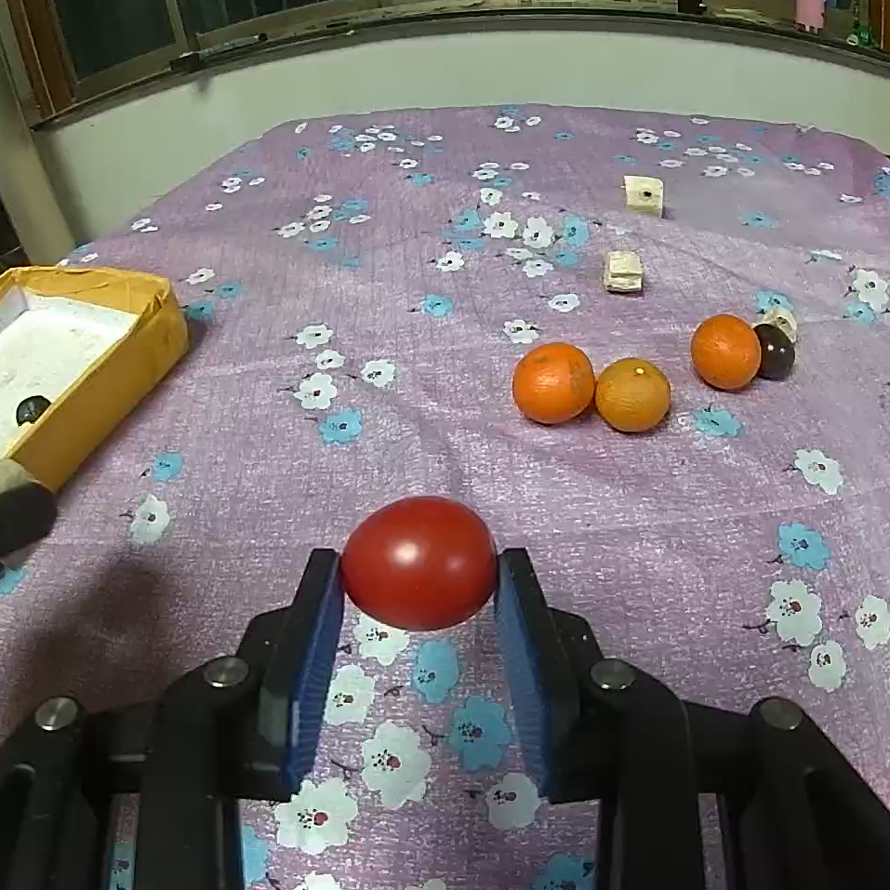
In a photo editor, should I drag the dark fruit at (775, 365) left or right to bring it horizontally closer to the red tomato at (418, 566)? Left.
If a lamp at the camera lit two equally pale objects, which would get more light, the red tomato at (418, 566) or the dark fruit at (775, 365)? The red tomato.
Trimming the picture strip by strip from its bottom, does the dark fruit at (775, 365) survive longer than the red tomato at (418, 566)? Yes.
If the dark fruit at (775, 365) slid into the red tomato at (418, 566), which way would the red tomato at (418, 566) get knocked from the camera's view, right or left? Left.
